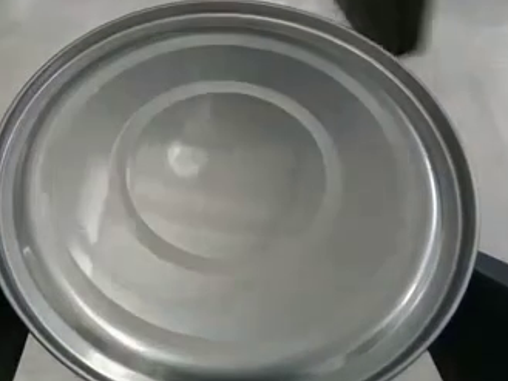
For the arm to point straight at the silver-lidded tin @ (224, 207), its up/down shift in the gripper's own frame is 0.02 metres up.
